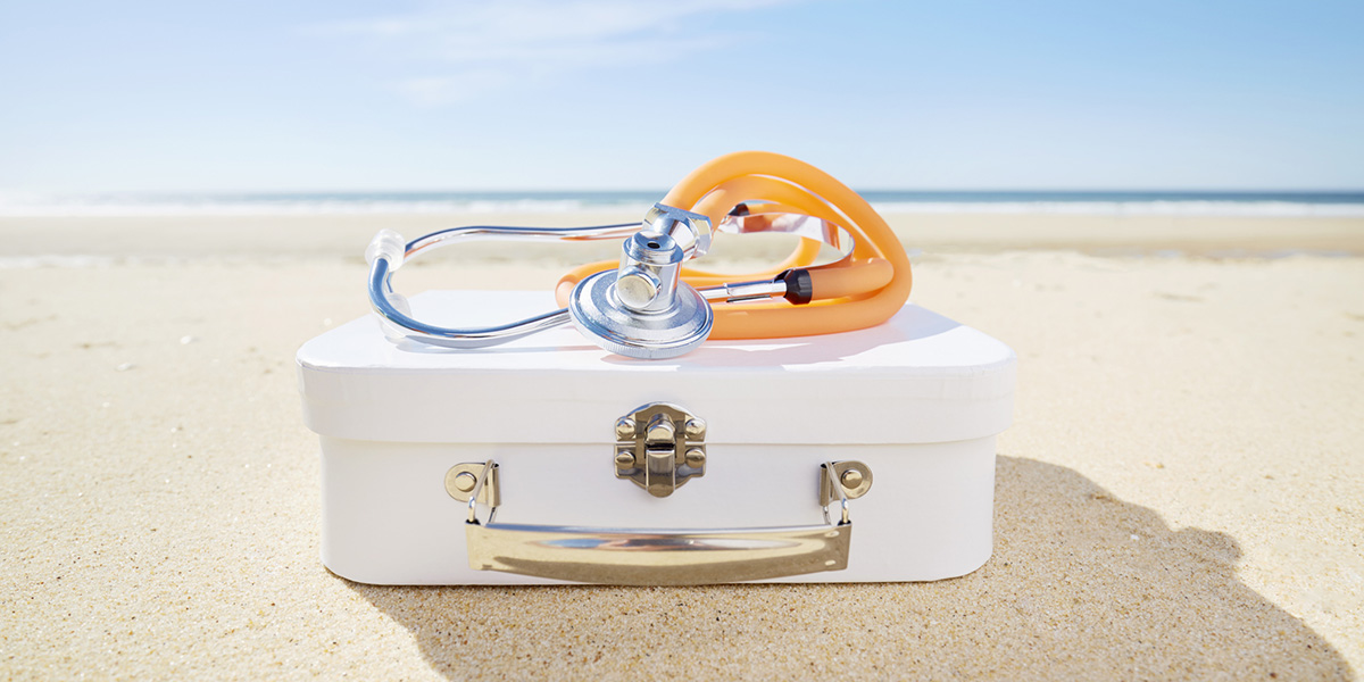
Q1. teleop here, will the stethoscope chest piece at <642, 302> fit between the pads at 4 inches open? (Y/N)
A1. Y

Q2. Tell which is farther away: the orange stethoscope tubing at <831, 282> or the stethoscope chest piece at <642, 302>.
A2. the orange stethoscope tubing

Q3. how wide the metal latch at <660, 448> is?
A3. 1.1 inches

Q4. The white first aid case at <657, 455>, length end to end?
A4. 8.1 inches

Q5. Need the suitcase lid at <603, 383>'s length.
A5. 8.5 inches

